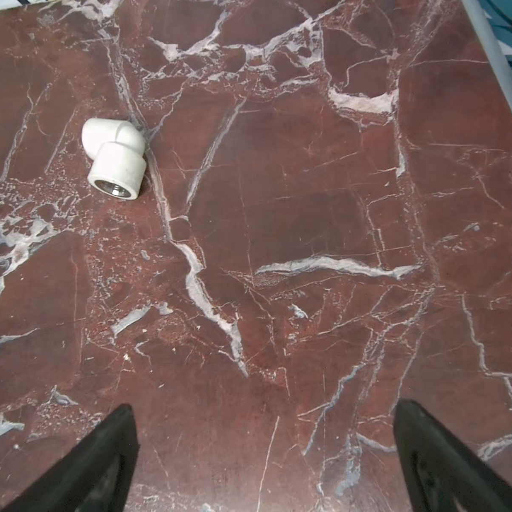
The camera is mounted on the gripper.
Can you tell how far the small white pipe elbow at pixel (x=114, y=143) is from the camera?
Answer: approximately 23.2 cm
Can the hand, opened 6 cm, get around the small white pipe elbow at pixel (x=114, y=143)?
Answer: yep
